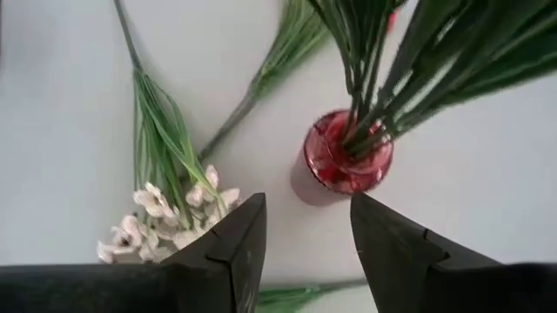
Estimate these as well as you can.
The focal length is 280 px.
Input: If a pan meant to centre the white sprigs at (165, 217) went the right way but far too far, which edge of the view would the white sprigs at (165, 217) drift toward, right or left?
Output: right
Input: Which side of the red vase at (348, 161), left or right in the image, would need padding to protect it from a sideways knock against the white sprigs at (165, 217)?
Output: left
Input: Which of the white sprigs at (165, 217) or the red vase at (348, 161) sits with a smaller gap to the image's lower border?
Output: the white sprigs
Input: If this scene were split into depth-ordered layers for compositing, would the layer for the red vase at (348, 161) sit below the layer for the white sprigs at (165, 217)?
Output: no
